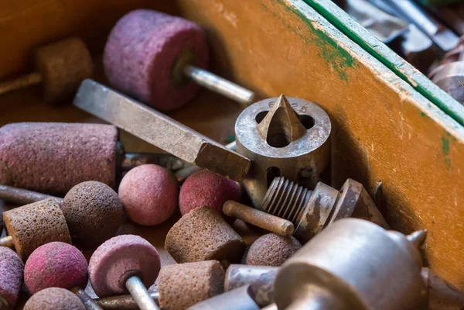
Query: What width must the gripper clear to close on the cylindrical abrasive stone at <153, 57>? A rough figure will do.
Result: 4 centimeters
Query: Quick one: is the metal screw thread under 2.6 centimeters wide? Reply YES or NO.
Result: YES
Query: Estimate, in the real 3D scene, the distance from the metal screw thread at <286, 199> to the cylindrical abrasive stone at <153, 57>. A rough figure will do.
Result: 9 centimeters
